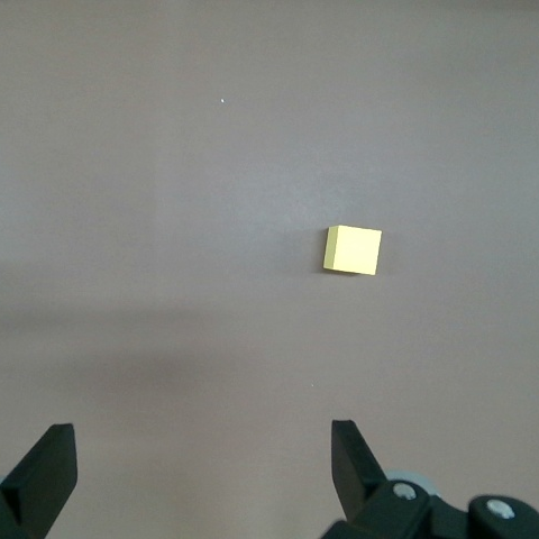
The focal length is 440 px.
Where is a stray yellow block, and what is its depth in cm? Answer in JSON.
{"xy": [354, 247], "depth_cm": 59.6}
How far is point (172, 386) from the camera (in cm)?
66.7
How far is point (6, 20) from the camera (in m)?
0.622
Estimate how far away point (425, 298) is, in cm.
66.3
